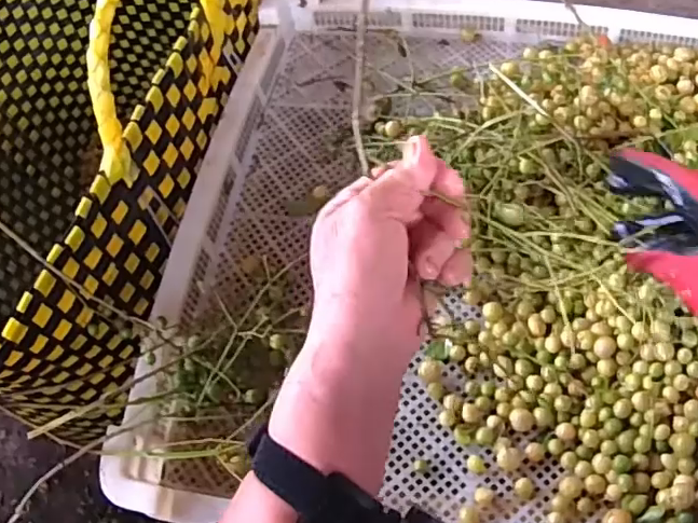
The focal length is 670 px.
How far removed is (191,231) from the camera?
601 millimetres

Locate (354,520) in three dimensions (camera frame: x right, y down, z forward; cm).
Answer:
(-0.2, 12.1, 29.9)

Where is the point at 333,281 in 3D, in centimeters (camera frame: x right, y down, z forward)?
(-0.8, 1.0, 32.6)

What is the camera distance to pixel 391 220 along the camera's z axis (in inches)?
12.96

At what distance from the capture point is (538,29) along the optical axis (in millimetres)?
710

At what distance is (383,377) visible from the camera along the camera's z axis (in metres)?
0.321

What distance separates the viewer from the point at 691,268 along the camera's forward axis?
32.3cm

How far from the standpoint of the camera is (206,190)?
0.629m

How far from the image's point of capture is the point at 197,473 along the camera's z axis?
1.744 ft

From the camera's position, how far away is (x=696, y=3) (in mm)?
1222

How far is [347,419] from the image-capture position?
308mm

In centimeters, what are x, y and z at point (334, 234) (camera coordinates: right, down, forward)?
(-0.8, -1.4, 33.4)
